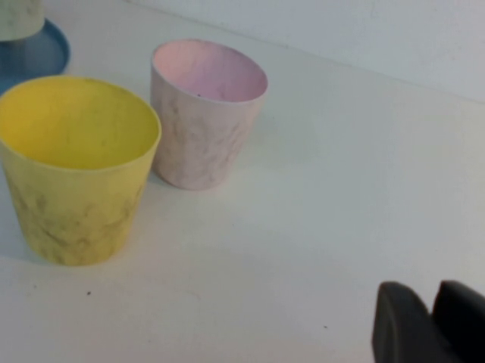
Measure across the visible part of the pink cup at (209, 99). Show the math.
Actual span ≈ 10.8 cm
Opposite edges: (209, 41), (209, 187)
Span in the image = 187 - 41 = 146 px
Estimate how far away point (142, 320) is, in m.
0.259
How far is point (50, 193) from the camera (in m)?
0.216
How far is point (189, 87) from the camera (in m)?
0.353
